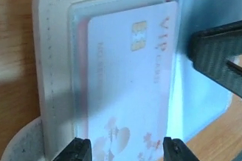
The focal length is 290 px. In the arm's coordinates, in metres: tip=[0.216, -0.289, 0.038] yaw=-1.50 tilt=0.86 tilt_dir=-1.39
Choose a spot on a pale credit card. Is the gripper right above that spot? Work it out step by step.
Pale credit card: pixel (128, 84)
Where the gripper would land: (87, 129)
Error right in the image ≈ 0.022 m
Error up in the image ≈ 0.011 m
Image right, in the arm's axes = (cos(yaw), sin(yaw)) = (cos(-1.50), sin(-1.50)) = (0.071, -0.997)
Image up, in the arm's axes = (-sin(yaw), cos(yaw)) = (0.997, 0.071)
Move = error right * image right + error up * image up = 0.022 * (0.071, -0.997) + 0.011 * (0.997, 0.071) = (0.013, -0.021) m
New position = tip + move = (0.216, -0.289) + (0.013, -0.021) = (0.229, -0.310) m
Length of the move = sqrt(0.013^2 + (-0.021)^2) = 0.025 m
Lined up (within 0.02 m)? 0.025 >= 0.02, so no
